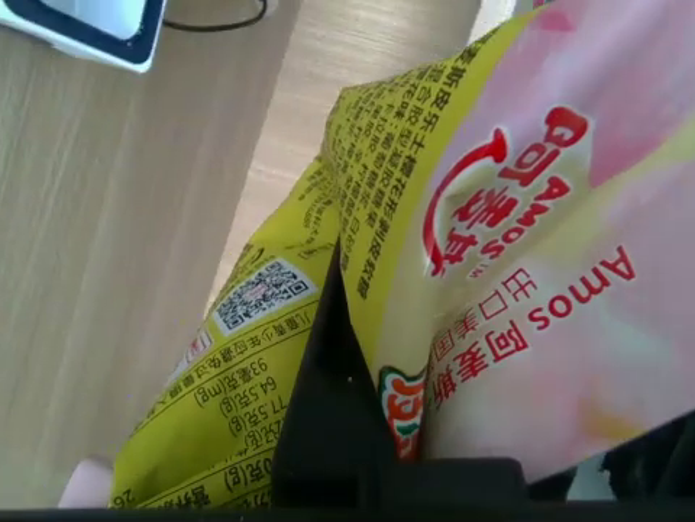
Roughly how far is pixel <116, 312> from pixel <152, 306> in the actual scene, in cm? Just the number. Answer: 5.5
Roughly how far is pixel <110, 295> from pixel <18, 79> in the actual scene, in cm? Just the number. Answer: 21.5
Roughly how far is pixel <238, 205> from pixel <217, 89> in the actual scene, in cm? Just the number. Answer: 16.2
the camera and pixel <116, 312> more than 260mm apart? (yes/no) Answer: yes
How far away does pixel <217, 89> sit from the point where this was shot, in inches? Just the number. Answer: 18.9
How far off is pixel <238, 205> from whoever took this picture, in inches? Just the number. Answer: 23.8
